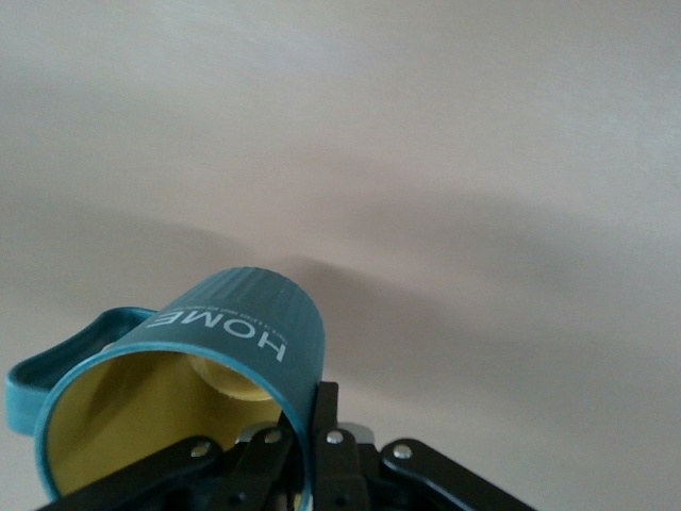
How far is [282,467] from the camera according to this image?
106 mm

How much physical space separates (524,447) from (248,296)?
28.0 cm

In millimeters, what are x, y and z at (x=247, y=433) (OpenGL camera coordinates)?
(-30, -55, -128)

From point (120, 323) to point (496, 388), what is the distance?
0.255m

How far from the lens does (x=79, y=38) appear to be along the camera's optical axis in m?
0.239

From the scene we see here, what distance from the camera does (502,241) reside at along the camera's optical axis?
10.55 inches

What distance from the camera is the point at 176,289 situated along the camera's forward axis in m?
0.289

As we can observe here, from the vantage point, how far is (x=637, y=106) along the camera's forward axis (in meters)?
0.238

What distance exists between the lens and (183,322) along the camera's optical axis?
0.412 ft

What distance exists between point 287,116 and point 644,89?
0.208 m

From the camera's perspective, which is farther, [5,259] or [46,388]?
[5,259]

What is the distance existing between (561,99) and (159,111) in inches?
9.48

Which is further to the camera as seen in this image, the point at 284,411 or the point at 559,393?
the point at 559,393

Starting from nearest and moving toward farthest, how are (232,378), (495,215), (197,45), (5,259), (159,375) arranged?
(159,375)
(232,378)
(197,45)
(495,215)
(5,259)

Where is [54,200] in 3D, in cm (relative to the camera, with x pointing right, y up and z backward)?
(-19.2, 3.8, -27.2)

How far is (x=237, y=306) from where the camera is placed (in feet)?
0.462

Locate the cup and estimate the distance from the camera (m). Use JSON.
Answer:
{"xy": [229, 350], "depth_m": 0.117}

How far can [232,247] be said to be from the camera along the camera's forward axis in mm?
277
